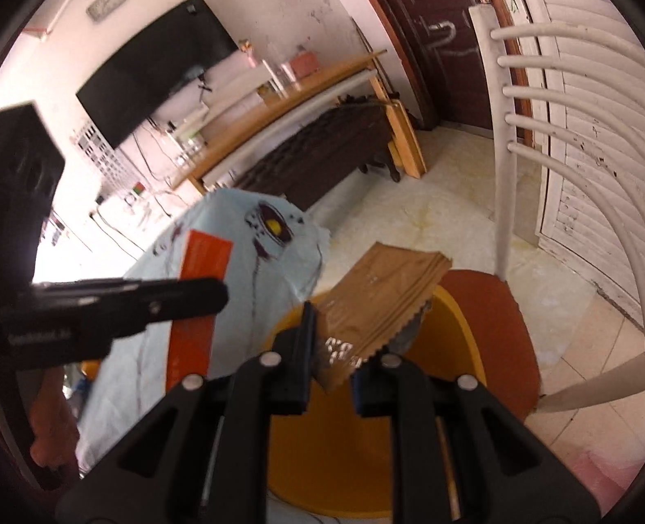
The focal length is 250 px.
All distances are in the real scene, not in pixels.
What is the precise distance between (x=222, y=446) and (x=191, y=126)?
5.228 feet

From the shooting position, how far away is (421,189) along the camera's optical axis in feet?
4.080

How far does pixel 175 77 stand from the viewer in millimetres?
974

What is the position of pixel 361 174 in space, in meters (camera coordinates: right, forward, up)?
(0.257, 1.582, 0.576)

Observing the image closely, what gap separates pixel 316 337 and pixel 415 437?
0.193ft

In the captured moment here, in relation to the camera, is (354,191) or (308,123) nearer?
(308,123)

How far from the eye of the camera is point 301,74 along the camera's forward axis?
1.206 m

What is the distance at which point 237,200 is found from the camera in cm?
39.4

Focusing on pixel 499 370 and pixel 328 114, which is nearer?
pixel 499 370

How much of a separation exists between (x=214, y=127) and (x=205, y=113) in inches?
5.20

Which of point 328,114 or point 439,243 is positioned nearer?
point 439,243

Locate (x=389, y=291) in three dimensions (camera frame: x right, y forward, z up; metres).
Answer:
(0.025, 0.090, -0.011)

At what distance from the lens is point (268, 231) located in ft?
1.448

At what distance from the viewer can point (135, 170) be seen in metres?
1.192

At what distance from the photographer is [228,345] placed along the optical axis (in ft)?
0.656

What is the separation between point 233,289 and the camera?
0.255m

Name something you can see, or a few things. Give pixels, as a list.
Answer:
- black television [156,65]
- white wall [79,41]

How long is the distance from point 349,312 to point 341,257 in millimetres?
1131
